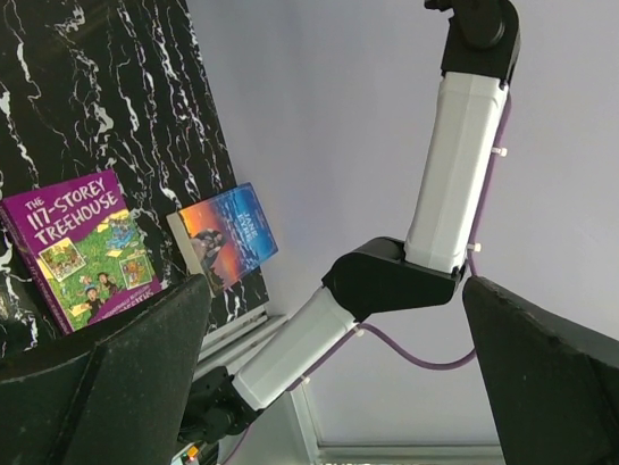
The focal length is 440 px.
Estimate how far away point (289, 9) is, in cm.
79.1
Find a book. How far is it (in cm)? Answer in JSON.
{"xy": [77, 241], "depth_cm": 51.6}
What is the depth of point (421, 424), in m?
0.829
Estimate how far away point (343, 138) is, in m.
0.791
